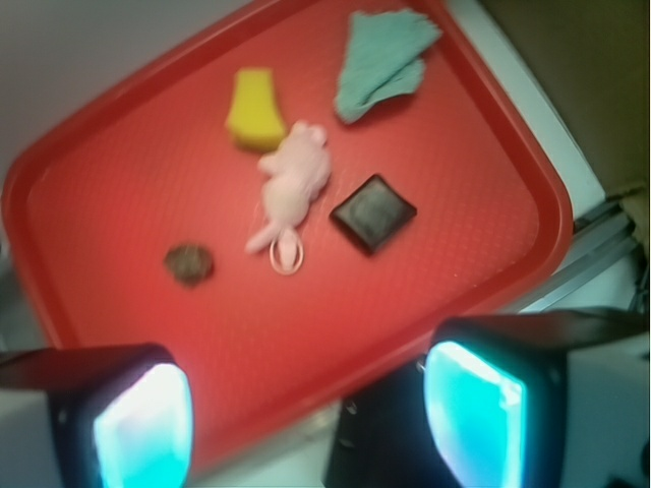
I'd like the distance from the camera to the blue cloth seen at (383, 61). Its depth is about 25.0cm.
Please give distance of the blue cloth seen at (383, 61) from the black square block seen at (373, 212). Estimated: 11.9cm.
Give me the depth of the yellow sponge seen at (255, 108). 23.7cm from the camera.
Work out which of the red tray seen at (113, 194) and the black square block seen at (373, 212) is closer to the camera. The nearer one is the black square block.
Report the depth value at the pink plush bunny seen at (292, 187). 23.8cm.
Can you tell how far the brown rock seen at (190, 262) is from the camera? Roughly 24.3cm from the viewpoint.
